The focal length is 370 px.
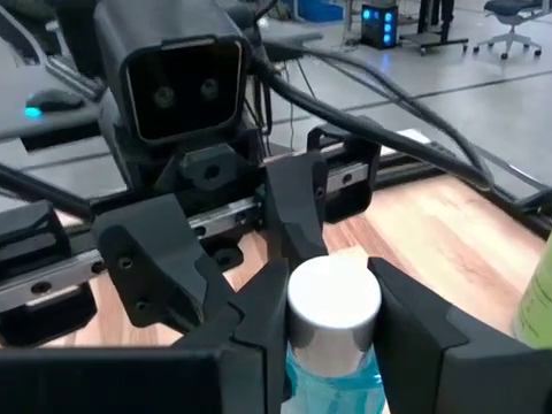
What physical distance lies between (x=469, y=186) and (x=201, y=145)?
559mm

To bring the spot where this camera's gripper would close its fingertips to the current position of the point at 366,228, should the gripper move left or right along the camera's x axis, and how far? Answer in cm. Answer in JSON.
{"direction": "right", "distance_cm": 11.6}

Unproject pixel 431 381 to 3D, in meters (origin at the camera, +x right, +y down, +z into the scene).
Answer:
(0.026, 0.029, 0.061)

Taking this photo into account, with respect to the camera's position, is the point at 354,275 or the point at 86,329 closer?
the point at 354,275

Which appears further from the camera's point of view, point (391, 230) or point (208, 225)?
point (391, 230)

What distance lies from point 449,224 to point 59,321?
19.63 inches

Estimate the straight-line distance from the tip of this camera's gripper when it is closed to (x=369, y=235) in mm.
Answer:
429

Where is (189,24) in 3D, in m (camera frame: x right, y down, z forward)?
(-0.032, -0.067, 0.139)

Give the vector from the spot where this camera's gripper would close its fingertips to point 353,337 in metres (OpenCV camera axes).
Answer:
(0.002, 0.010, -0.026)

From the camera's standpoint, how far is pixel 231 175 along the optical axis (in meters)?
0.172

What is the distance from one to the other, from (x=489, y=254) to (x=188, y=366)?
1.707ft

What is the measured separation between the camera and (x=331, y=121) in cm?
18.9

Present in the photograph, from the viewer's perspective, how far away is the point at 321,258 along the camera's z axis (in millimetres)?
95

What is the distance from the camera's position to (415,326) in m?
0.067

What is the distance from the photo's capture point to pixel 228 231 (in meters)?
0.180

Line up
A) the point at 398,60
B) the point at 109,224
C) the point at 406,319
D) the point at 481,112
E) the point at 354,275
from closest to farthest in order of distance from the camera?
the point at 406,319
the point at 354,275
the point at 109,224
the point at 481,112
the point at 398,60

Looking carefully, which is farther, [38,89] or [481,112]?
[481,112]

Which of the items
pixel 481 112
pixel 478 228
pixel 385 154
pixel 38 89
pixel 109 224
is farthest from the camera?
pixel 481 112

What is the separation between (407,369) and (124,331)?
413 mm

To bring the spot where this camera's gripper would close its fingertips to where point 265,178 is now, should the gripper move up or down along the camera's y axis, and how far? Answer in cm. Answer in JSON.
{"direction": "up", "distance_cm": 3.1}

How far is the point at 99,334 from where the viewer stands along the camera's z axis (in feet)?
1.381

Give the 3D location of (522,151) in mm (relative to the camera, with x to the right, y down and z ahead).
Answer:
(1660, -375, 2424)

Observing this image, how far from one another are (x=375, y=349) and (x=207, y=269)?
0.225ft

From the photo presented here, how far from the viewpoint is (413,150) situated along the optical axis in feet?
0.647

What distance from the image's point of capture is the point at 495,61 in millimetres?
3985

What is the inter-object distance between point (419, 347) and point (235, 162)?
0.121m

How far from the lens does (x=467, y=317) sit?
0.067 metres
